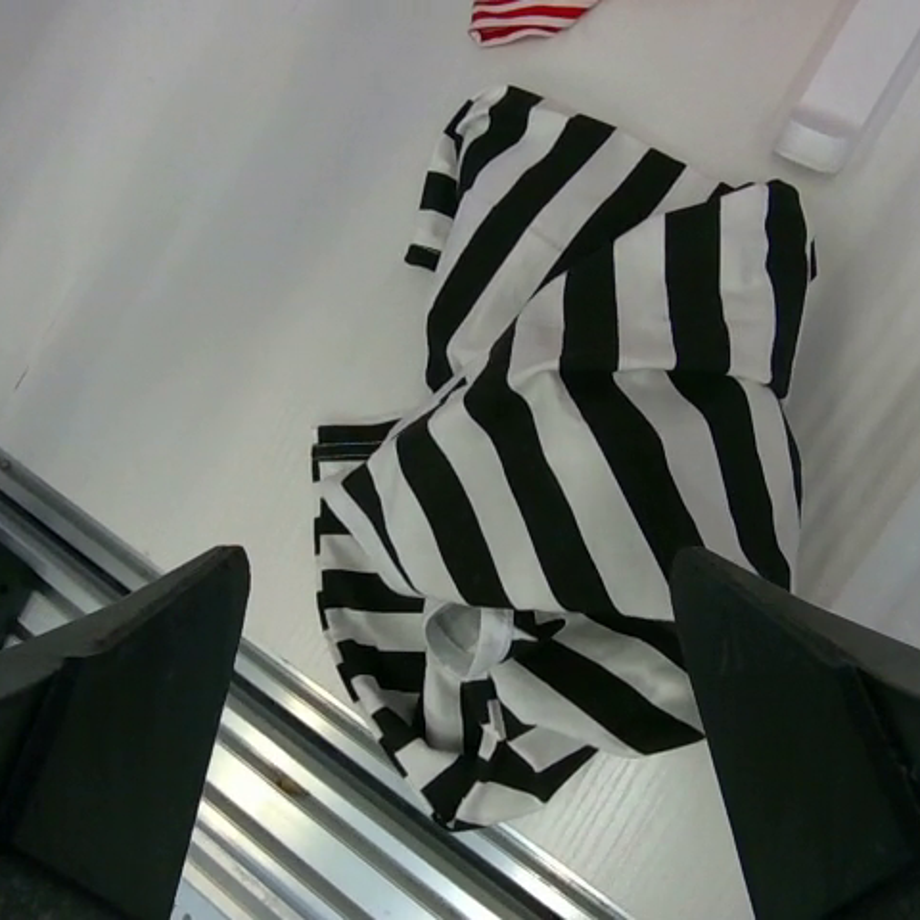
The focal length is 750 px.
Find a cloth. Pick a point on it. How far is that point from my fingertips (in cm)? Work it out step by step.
Where the fingertips would meet: at (456, 566), depth ≈ 14.9 cm
Cloth: at (600, 432), depth ≈ 24.8 cm
Forward = object depth - fingertip depth = 24.8 - 14.9 = 9.9 cm
Right of the fingertips ≈ 4.6 cm
Down from the fingertips ≈ -3.1 cm
Straight-line distance = √(forward² + right² + down²) = √(9.9² + 4.6² + (-3.1)²) = 11.3 cm
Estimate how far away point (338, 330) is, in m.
0.39
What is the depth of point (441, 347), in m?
0.34
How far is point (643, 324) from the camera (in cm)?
26.4
